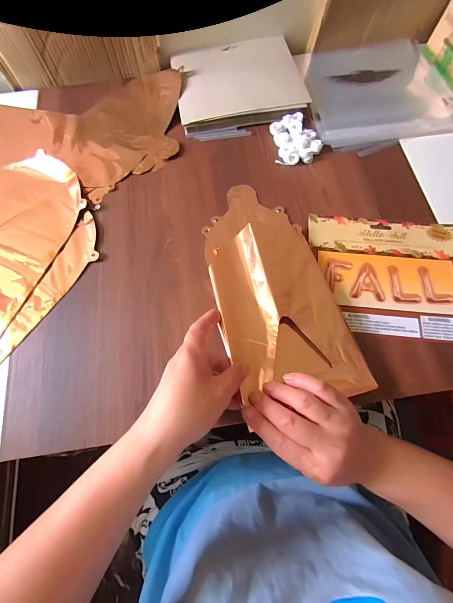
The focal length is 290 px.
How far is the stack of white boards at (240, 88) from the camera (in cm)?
45.5
